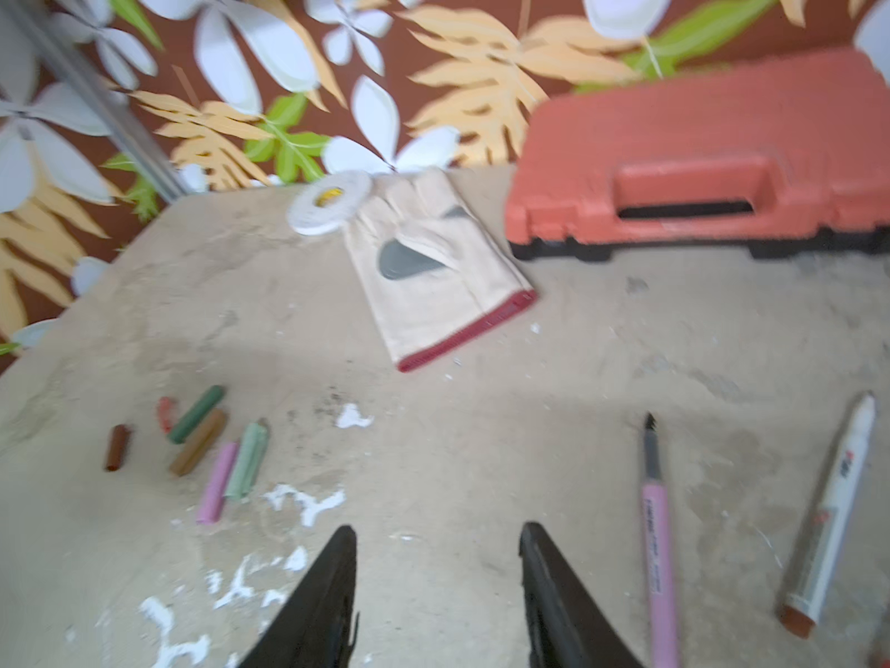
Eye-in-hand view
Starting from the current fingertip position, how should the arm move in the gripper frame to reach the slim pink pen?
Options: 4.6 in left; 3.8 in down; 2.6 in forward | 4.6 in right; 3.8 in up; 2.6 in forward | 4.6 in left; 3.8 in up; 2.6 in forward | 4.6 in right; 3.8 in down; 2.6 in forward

4.6 in right; 3.8 in down; 2.6 in forward

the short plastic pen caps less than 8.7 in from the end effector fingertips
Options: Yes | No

No

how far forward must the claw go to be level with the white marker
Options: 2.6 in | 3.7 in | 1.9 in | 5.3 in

2.6 in

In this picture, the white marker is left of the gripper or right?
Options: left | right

right

